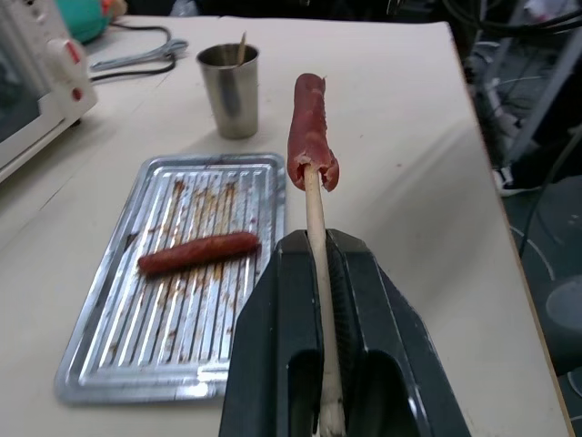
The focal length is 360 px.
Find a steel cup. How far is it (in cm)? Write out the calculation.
Pixel: (229, 88)
Edge pixels: (224, 44), (251, 136)
Span in pixels = sqrt((251 - 224)^2 + (136 - 44)^2) = 96 px
Physical span: about 9.7 cm
Distance = focal length * physical span / span in pixels = 360 * 9.7 / 96 = 36.4 cm
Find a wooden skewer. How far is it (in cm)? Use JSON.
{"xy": [314, 218], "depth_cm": 10.2}
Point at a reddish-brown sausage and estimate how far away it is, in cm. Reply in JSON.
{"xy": [310, 125], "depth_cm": 14.0}
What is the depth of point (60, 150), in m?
0.395
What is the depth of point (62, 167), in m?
0.372
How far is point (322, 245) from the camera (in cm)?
9.1
